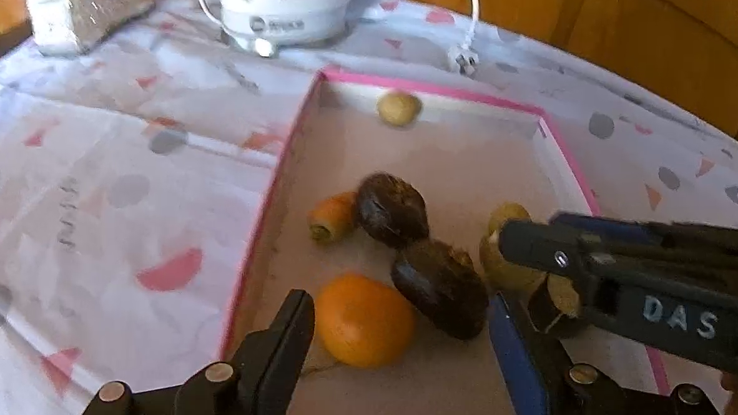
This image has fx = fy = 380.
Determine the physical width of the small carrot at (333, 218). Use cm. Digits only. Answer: 2.3
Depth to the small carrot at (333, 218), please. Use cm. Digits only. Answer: 18.5
